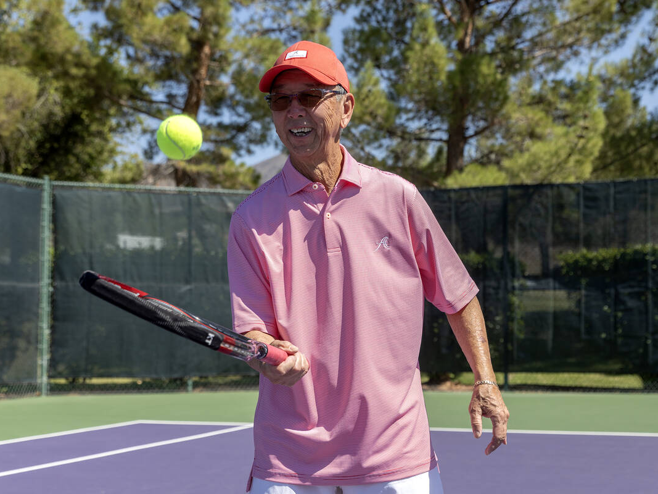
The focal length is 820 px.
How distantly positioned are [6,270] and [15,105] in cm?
465

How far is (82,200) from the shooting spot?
990cm

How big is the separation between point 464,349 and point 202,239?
7947 mm

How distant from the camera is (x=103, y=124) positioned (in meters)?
15.5

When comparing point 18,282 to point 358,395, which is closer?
point 358,395

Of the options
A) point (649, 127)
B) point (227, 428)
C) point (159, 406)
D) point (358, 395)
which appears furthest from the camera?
point (649, 127)

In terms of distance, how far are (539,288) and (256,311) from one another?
7730 millimetres

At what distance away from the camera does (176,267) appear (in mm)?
9881

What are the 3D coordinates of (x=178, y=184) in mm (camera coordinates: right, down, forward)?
(-2642, -1099, 14450)

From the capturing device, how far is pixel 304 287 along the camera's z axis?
2117 millimetres

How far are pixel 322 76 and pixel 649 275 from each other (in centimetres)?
786

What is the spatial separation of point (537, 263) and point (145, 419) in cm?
470

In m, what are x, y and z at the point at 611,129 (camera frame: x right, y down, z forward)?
(4.88, -2.02, 14.22)

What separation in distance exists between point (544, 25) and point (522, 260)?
5.47 meters

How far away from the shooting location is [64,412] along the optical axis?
8481 millimetres

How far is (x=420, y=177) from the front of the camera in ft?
42.7

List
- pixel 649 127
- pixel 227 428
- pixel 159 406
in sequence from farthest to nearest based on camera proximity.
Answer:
pixel 649 127, pixel 159 406, pixel 227 428

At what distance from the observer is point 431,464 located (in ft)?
7.10

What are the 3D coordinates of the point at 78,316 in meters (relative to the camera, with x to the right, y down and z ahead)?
(-2.95, 0.82, 9.67)

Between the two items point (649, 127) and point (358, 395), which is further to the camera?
point (649, 127)

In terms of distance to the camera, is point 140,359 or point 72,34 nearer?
point 140,359

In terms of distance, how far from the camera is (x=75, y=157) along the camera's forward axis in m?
15.2

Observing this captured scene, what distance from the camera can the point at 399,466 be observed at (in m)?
2.06
